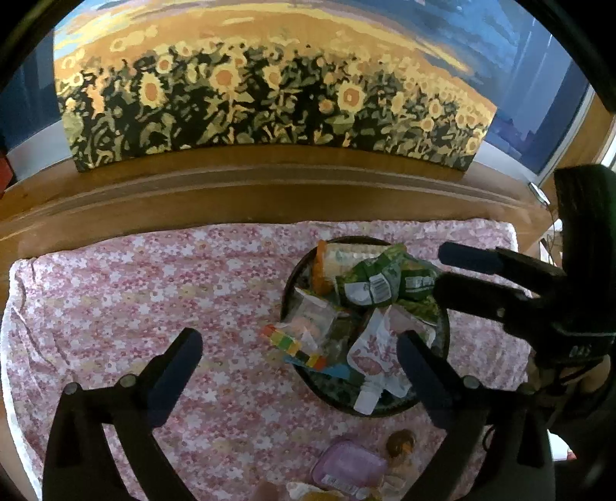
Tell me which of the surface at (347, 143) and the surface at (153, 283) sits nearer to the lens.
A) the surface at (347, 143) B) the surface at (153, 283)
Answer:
B
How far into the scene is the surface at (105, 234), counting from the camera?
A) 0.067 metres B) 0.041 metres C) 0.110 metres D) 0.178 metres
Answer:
D
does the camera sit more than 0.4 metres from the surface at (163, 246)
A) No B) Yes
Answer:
A
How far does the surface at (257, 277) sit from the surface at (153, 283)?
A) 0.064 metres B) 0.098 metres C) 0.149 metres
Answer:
B
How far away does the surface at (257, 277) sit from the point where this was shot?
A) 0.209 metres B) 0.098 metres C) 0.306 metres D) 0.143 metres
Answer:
A
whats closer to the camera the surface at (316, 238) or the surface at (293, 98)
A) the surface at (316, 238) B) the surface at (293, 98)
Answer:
B
